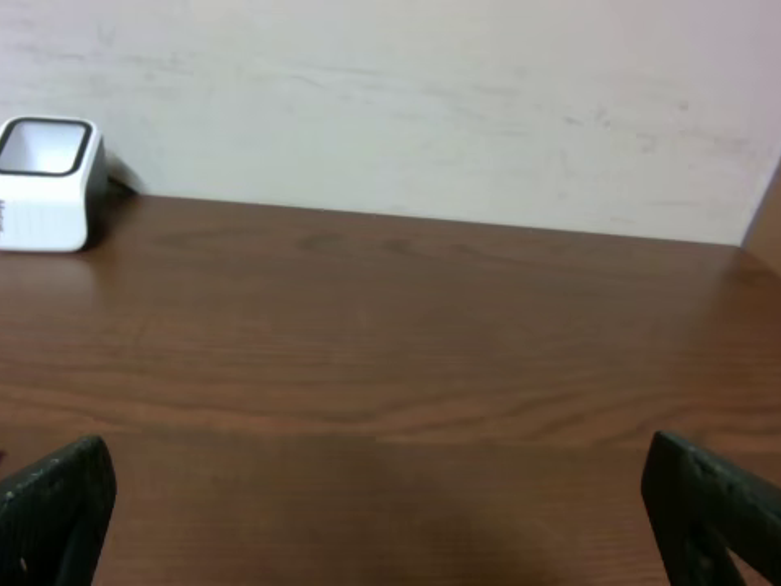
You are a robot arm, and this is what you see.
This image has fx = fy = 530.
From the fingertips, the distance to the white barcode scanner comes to 44.4 centimeters.
